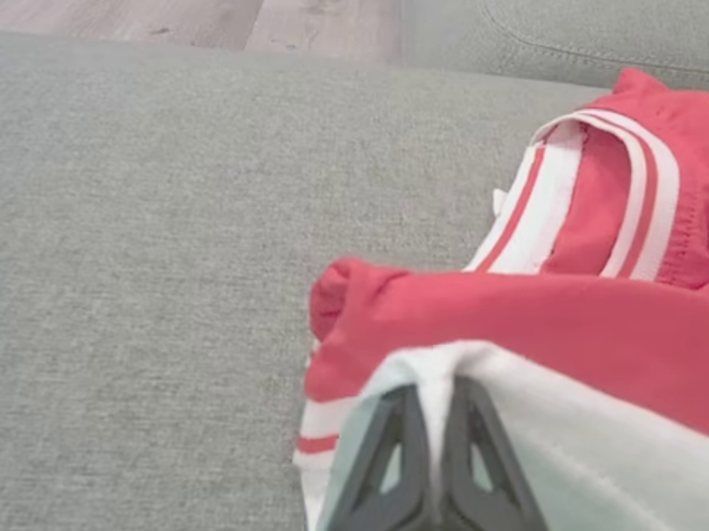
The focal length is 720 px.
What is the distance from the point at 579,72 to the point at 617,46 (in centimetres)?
3.7

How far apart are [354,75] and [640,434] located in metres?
0.270

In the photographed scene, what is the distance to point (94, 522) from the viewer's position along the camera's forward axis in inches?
6.05

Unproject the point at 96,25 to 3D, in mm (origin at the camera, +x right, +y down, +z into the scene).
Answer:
(-430, -401, 1297)

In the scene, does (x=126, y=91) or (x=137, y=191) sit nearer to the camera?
(x=137, y=191)

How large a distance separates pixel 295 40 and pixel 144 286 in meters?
1.182

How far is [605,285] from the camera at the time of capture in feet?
0.539

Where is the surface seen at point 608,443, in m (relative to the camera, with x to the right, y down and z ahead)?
(0.040, 0.028, 0.107)

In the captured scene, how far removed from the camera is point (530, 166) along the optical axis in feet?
0.812

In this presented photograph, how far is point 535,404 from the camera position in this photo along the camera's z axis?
0.343ft

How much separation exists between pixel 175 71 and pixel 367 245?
16.0cm

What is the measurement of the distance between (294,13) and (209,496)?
137.4cm

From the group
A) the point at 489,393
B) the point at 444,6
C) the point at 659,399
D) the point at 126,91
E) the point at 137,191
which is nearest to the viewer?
the point at 489,393

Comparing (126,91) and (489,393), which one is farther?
(126,91)

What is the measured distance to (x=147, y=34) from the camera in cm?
129.0

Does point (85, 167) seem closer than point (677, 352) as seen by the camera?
No

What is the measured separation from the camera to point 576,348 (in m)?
0.161

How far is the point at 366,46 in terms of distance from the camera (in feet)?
4.359

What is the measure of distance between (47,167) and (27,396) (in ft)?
0.351

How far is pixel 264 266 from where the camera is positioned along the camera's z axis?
220 millimetres

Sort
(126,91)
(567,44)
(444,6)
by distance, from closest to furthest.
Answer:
(126,91), (567,44), (444,6)

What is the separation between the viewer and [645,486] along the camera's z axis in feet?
0.354

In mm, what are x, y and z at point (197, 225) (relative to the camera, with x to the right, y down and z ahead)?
(-49, -12, 236)
